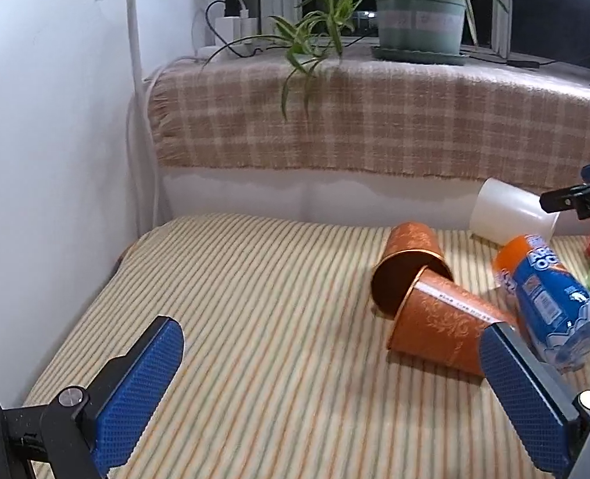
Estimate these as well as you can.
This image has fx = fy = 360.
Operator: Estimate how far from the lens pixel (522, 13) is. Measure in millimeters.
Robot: roughly 796 mm
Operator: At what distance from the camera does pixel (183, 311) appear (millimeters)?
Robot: roughly 335 mm
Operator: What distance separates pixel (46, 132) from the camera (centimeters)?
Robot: roughly 30.8 cm
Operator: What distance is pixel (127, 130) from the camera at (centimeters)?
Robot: roughly 44.4 cm
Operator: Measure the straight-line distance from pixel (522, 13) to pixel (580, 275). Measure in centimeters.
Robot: roughly 97.6 cm
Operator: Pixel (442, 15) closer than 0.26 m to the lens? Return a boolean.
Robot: false
